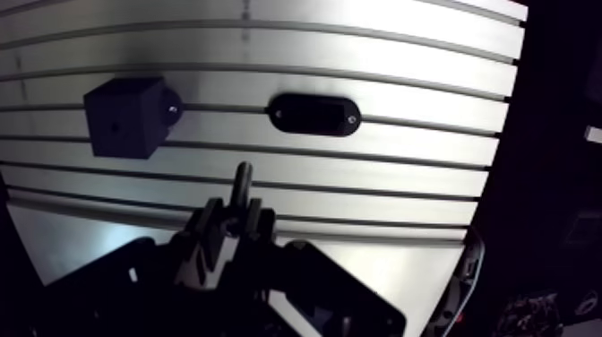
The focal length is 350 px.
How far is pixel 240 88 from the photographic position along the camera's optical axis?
1.238 ft

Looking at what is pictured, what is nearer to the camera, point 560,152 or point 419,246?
point 419,246

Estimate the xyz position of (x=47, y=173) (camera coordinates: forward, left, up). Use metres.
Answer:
(0.444, 0.402, 0.007)

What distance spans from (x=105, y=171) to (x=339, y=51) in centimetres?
36.1

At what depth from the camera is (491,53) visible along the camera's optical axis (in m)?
0.35

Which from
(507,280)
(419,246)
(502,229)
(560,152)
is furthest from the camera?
(507,280)

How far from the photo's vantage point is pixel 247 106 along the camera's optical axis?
1.301 ft

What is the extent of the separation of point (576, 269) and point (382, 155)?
2.52 metres

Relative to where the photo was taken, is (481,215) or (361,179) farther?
(481,215)

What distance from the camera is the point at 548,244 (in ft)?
5.64

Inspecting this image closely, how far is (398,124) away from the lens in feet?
1.30

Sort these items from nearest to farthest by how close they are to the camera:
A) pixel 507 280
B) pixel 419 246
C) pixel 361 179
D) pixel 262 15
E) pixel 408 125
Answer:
pixel 262 15, pixel 408 125, pixel 361 179, pixel 419 246, pixel 507 280

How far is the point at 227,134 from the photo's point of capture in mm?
407

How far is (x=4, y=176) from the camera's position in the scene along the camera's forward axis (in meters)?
0.45

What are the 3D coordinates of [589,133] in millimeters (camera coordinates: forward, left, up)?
(1321, -1554, 238)

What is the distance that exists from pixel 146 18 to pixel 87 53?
0.10 metres

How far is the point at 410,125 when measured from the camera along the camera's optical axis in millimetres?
397

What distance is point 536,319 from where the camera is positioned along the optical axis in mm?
1790

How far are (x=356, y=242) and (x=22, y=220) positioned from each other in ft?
1.94

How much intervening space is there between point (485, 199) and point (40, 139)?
5.816ft

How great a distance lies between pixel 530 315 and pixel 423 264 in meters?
2.10

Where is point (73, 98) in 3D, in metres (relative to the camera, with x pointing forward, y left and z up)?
(0.382, 0.301, 0.107)

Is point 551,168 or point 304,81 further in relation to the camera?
point 551,168
